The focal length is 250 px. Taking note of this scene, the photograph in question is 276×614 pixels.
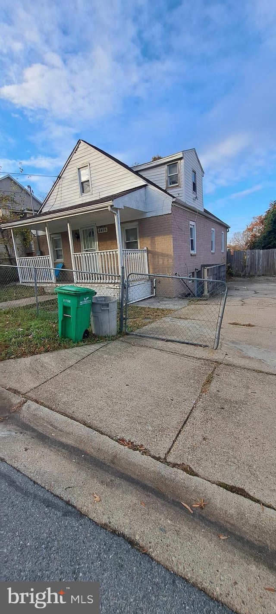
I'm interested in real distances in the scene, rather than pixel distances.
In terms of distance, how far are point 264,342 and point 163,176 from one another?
9.74m

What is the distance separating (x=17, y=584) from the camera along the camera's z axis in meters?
1.35

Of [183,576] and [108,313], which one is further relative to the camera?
[108,313]

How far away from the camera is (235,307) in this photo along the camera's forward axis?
827 centimetres

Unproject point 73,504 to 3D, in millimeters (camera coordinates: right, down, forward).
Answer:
(-462, 1415, 1778)

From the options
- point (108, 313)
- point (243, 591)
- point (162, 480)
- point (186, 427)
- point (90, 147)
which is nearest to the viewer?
point (243, 591)

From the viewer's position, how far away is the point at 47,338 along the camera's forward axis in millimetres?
4996

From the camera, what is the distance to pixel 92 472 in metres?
2.06

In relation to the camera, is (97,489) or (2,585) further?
(97,489)

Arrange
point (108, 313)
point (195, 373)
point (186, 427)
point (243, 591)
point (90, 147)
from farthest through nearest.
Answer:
point (90, 147), point (108, 313), point (195, 373), point (186, 427), point (243, 591)

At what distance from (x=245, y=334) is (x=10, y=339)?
4920mm

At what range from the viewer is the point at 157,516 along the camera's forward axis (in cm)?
169

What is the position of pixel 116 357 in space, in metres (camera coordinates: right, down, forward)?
(-0.37, 0.87, 4.24)

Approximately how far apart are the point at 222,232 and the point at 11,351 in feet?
56.5

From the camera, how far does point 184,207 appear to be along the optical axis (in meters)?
11.2

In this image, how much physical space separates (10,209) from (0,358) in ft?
44.5

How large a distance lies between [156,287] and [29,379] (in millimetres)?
7768

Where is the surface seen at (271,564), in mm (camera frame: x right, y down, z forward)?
(759, 1462, 1411)

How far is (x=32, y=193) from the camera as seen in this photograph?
2164 centimetres

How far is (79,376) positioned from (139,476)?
1863 millimetres

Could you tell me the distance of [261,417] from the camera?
2600mm

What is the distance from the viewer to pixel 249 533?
5.16 ft
